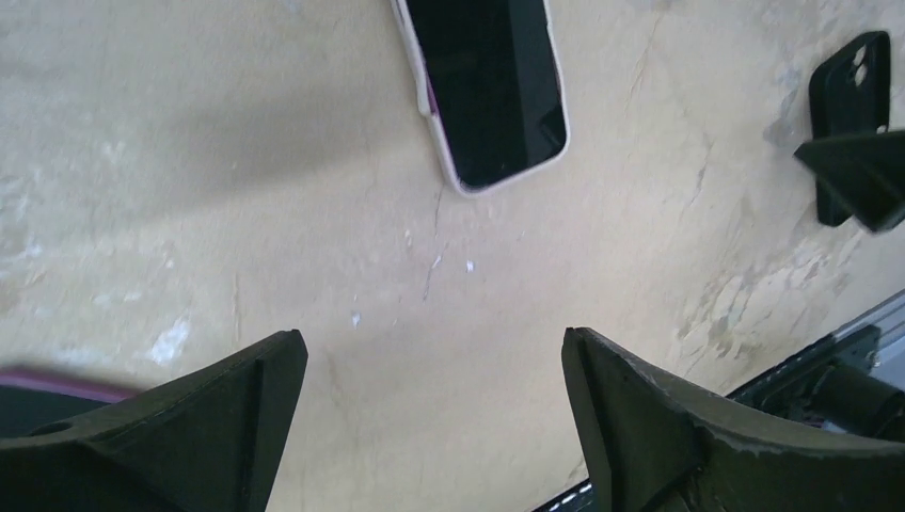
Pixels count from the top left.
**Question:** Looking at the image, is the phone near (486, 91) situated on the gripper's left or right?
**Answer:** To reach the phone near (486, 91), the hand has to go right.

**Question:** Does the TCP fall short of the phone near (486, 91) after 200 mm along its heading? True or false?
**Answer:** false

